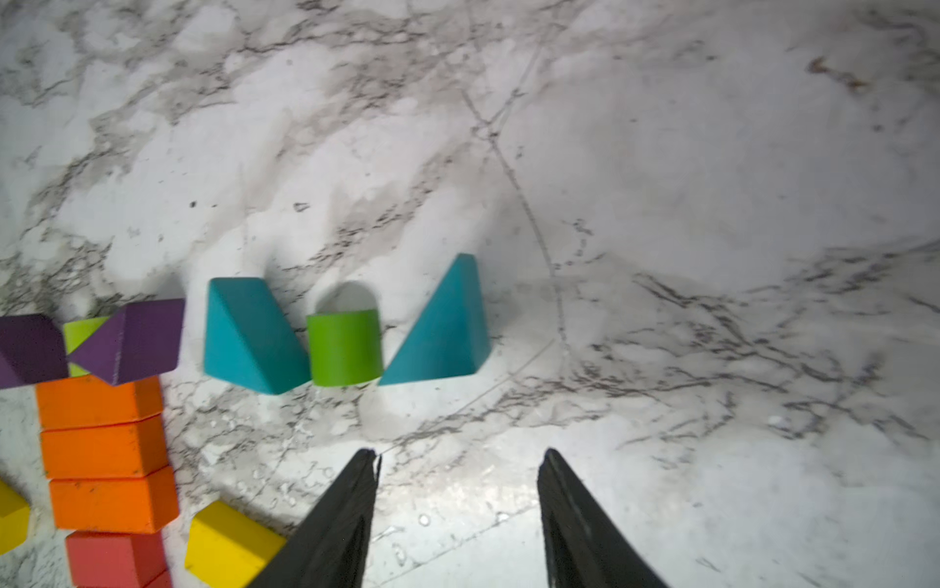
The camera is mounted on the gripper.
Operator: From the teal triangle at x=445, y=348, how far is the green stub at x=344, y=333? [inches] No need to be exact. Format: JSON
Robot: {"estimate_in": 2}
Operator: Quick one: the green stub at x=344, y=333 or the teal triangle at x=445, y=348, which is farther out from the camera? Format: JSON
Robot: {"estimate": "green stub"}
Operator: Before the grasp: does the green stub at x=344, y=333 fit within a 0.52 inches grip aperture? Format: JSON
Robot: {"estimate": false}
